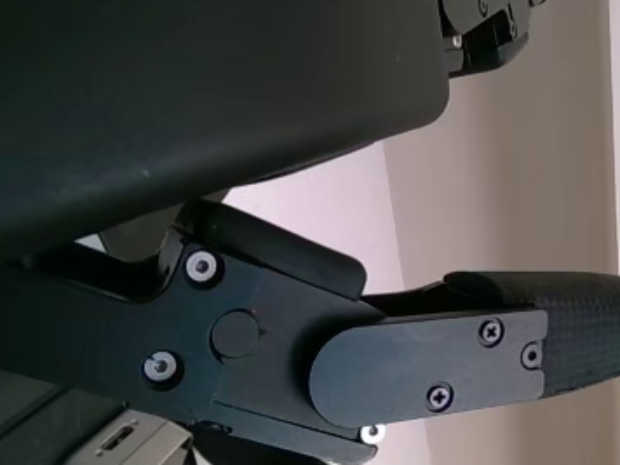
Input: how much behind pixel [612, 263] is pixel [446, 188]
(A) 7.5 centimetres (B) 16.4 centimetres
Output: A
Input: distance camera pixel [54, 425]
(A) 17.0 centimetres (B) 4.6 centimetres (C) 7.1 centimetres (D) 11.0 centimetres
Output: A
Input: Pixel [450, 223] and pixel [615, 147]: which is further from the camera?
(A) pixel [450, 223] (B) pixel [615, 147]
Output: A
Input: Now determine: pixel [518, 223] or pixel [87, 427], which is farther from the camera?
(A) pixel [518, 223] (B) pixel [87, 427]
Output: A
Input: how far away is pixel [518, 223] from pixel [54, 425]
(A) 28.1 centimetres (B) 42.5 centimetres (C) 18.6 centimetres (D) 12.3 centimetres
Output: B
